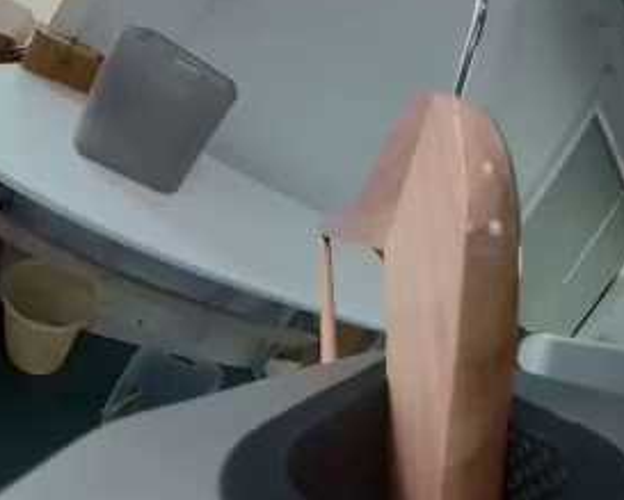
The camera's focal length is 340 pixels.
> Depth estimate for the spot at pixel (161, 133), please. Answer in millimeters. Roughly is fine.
628 millimeters
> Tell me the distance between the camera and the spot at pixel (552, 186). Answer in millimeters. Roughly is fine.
2235 millimeters
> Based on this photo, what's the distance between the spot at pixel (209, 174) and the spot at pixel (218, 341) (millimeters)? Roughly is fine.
694 millimeters
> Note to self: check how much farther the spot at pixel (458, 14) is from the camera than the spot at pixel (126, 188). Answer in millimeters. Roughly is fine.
483 millimeters
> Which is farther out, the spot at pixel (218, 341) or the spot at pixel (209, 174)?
The spot at pixel (218, 341)
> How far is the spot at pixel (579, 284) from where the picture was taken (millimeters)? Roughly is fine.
3324 millimeters
